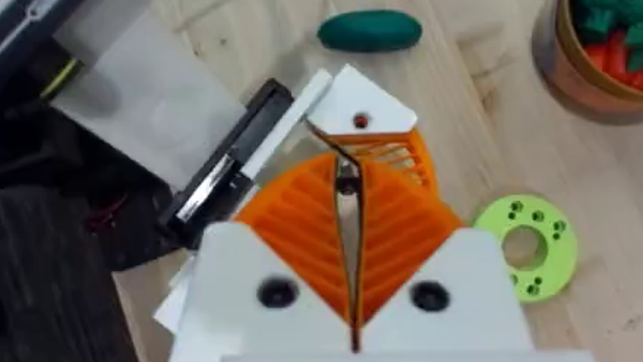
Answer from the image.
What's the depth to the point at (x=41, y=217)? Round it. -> Approximately 148 cm.
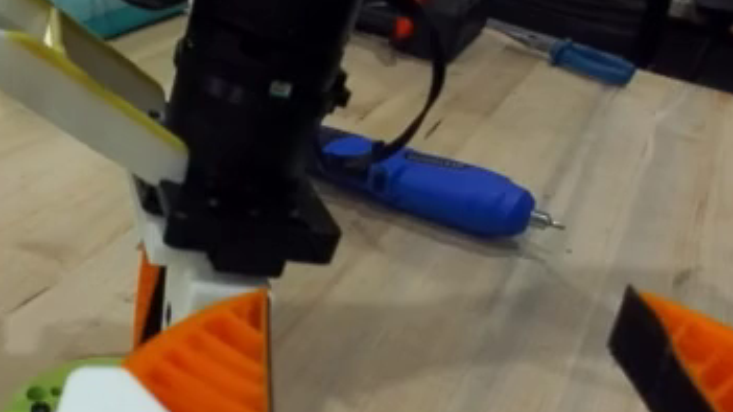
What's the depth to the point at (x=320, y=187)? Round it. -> Approximately 58 cm.
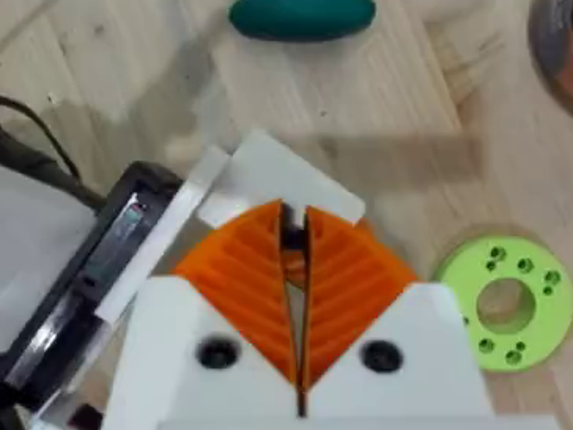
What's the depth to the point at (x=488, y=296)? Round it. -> Approximately 39 cm.
